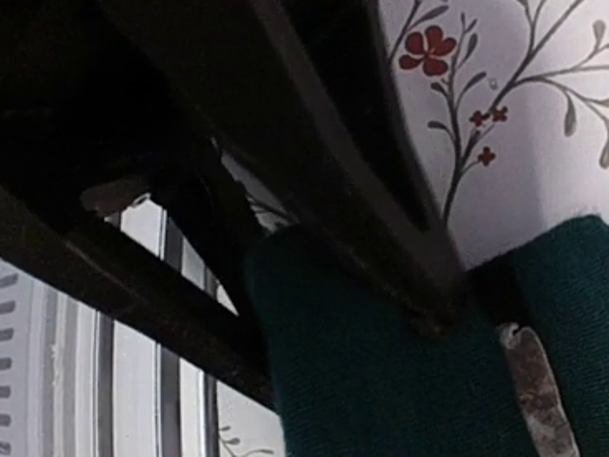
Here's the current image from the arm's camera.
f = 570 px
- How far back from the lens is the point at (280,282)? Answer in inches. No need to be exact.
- Roughly 4 in from the viewpoint.
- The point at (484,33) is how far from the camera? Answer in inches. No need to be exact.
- Roughly 5 in from the viewpoint.
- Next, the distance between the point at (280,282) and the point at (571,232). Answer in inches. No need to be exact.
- Around 2 in, point to point.
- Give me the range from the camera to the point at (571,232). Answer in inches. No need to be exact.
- Around 4 in.
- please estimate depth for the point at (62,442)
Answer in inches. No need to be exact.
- The point at (62,442) sits about 7 in away.
